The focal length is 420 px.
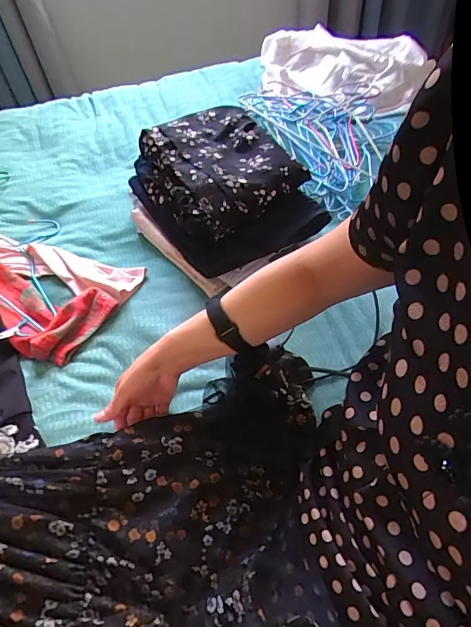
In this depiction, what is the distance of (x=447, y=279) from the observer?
26.1cm

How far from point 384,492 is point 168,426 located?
10.65 inches

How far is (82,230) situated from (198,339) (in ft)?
1.49

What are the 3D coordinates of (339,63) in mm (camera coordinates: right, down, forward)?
(268, -642, 1065)

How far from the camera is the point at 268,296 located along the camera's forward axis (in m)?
0.47

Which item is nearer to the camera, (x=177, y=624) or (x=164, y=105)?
(x=177, y=624)

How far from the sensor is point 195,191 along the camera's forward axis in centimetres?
65.8

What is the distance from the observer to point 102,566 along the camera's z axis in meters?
0.46

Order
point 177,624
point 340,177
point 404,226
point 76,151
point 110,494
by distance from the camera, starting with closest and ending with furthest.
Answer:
point 404,226 → point 177,624 → point 110,494 → point 340,177 → point 76,151

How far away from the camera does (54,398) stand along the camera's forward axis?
0.60 m

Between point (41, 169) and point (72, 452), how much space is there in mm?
744

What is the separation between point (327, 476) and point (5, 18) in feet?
5.32

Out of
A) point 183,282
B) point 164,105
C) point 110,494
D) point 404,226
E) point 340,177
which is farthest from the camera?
point 164,105

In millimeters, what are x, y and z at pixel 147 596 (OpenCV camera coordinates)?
(-95, 309, 452)

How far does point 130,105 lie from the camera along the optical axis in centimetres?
110.8

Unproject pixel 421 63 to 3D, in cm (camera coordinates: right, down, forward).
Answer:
(46.7, -62.8, 104.2)

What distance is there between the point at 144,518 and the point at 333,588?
22.1 centimetres

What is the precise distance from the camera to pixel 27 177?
3.156 ft

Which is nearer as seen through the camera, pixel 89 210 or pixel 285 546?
pixel 285 546

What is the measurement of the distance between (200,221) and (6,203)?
52.1 cm

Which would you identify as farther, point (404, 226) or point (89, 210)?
point (89, 210)

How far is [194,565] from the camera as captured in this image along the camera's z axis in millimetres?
467

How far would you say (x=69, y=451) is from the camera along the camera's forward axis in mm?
517
